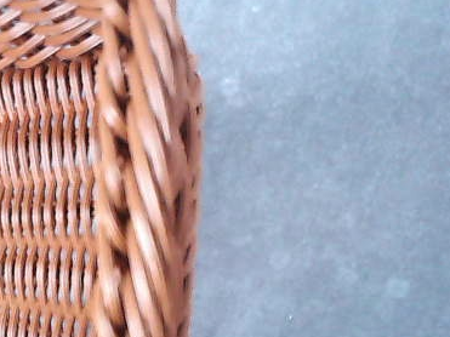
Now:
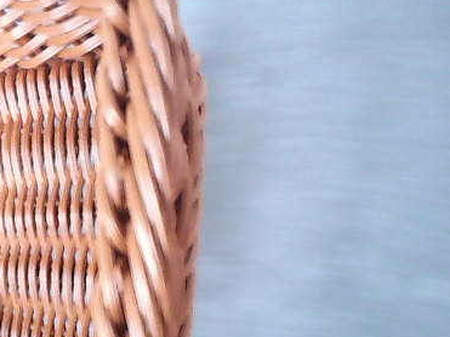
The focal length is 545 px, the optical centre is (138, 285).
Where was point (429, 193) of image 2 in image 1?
[424, 206]
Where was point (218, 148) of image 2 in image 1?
[235, 136]
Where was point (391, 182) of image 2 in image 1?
[391, 191]
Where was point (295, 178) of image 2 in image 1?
[304, 175]
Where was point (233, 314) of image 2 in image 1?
[229, 291]
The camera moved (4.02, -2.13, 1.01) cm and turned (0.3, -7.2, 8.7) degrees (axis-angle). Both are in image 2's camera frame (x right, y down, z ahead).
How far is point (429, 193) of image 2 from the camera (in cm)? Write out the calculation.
Match in image 1: (424, 206)
Lens distortion: small
Without the rotation = (424, 206) rotated by (-0.3, 7.2, -8.7) degrees = (501, 152)
Shift in x = 501 - 429 = 72 px
Pixels from centre = 501 - 138 = 363 px
Depth = (focal length × move right - pixels from centre × move ahead) / shift = (545 × 4.02 - 363 × 1.01) / 72 = (2190.9 - 366.63) / 72 = 1824.27 / 72 = 25.3 cm
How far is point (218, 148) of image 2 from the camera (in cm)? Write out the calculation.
Match in image 1: (235, 136)
Lens distortion: small
Without the rotation = (235, 136) rotated by (-0.3, 7.2, -8.7) degrees = (283, 116)
Shift in x = 283 - 218 = 65 px
Pixels from centre = 283 - 138 = 145 px
Depth = (focal length × move right - pixels from centre × move ahead) / shift = (545 × 4.02 - 145 × 1.01) / 65 = (2190.9 - 146.45) / 65 = 2044.45 / 65 = 31.5 cm
